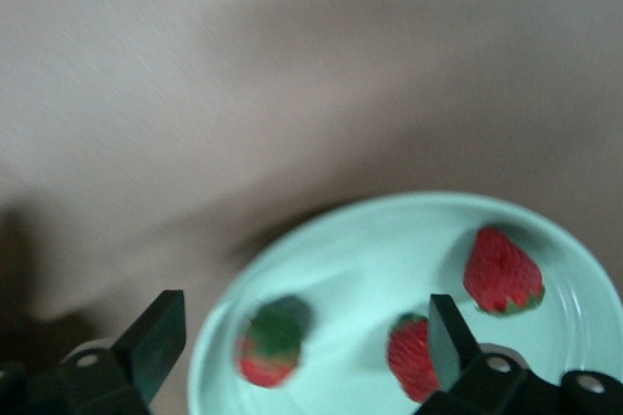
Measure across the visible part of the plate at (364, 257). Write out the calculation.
Real span ≈ 18.4 cm
Edges: (200, 333), (607, 276)
Span in the image = √((607 − 200)² + (333 − 276)²) = 411 px
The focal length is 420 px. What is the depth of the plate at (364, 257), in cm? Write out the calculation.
Distance = focal length × real span ÷ span in the image = 420 × 18.4 ÷ 411 = 18.8 cm
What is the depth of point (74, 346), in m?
0.201
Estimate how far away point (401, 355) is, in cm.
18.8
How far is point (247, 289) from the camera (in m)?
0.184
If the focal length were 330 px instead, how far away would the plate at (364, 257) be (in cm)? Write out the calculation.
Distance = focal length × real span ÷ span in the image = 330 × 18.4 ÷ 411 = 14.8 cm
